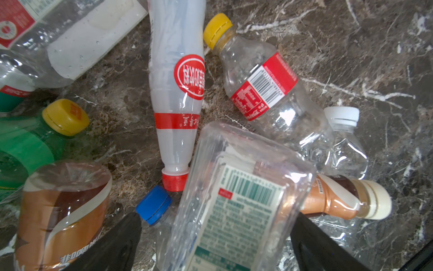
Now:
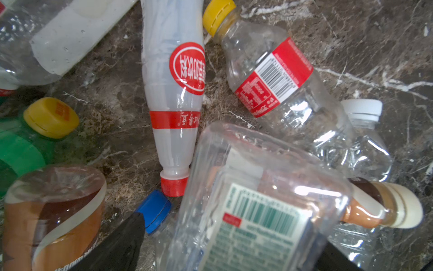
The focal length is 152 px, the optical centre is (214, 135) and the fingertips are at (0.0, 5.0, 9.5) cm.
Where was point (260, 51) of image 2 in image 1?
[253, 63]
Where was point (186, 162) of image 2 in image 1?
[186, 160]
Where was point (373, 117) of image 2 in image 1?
[352, 122]
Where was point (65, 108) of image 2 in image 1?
[78, 109]
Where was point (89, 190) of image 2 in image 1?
[98, 183]
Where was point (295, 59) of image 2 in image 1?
[282, 71]
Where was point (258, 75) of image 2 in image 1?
[251, 83]
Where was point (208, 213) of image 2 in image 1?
[207, 189]
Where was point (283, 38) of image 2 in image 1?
[272, 53]
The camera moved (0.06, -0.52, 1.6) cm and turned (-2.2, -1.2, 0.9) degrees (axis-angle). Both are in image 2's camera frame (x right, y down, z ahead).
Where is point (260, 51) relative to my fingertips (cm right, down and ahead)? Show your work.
In image 1: (253, 63)
Lens distortion: small
Without the rotation = (253, 63) rotated by (2.2, 1.2, -0.9) degrees = (256, 55)
Shift in x = 256 − 260 = -4 px, too small to triangulate
Depth by eye ≈ 11.3 cm
Right of the camera ≈ 3.4 cm
Down from the camera ≈ -5.9 cm
From the fingertips = (right, down, depth) − fingertips = (3.4, -5.9, 11.3) − (0.0, 5.0, 9.5) = (3.4, -10.9, 1.8) cm
Would closing now pinch that exact spot? no
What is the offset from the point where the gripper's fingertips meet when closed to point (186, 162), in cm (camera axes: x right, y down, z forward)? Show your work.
In image 1: (186, 160)
Lens distortion: small
Without the rotation = (186, 160) rotated by (2.2, 1.2, -0.9) degrees = (190, 154)
Shift in y = 154 − 162 = -8 px, too small to triangulate
Depth by eye ≈ 14.3 cm
Right of the camera ≈ -2.7 cm
Down from the camera ≈ 2.4 cm
From the fingertips = (right, down, depth) − fingertips = (-2.7, 2.4, 14.3) − (0.0, 5.0, 9.5) = (-2.7, -2.6, 4.8) cm
Would closing now pinch that exact spot? no
